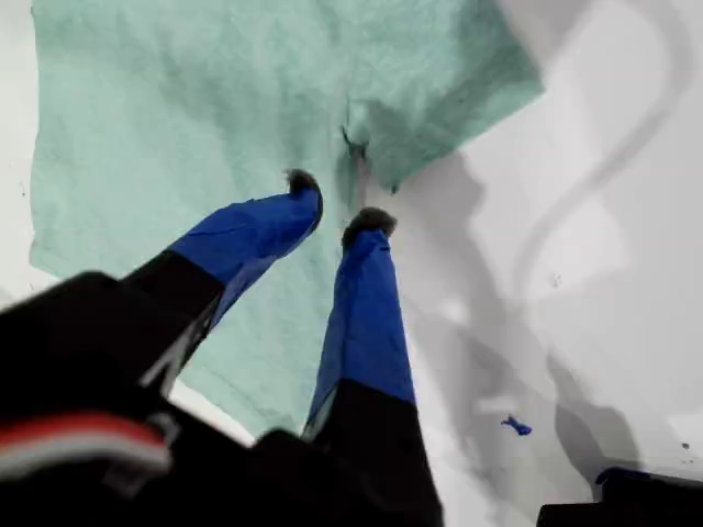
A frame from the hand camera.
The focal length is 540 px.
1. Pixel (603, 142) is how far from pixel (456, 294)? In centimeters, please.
10.4 centimeters
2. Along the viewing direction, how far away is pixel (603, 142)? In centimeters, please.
24.2 centimeters
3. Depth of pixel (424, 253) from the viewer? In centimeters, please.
29.4 centimeters
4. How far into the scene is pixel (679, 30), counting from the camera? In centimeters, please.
22.1 centimeters
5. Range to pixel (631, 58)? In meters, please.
0.230 meters
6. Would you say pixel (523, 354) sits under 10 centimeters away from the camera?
no
